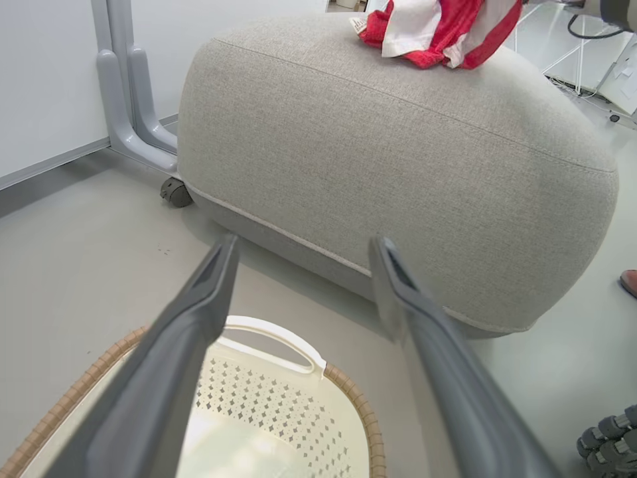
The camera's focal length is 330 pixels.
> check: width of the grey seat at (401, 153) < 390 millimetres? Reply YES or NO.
YES
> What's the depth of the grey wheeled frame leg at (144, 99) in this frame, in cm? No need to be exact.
Approximately 65 centimetres.
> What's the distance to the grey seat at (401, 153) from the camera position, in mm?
Somewhere near 342 millimetres.
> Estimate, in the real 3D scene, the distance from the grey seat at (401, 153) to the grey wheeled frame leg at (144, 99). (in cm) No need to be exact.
Looks like 55 centimetres.
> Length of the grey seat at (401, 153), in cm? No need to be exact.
It's about 52 centimetres long.
